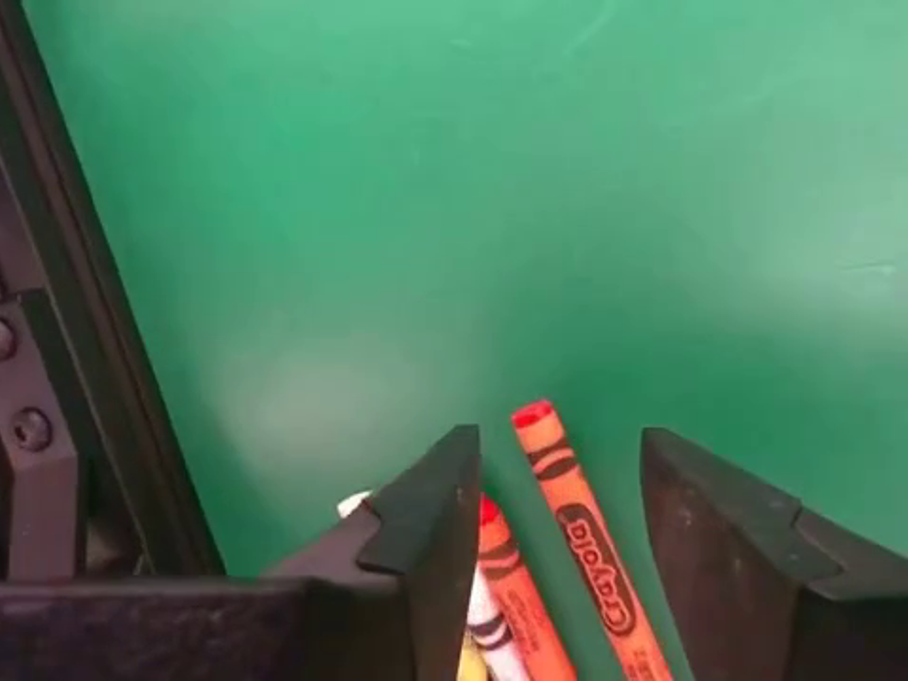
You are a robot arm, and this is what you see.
Prompt: Is 0.04m more than the distance from the fingertips to the orange crayon located at (572,534)? Return JSON.
Response: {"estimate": true}

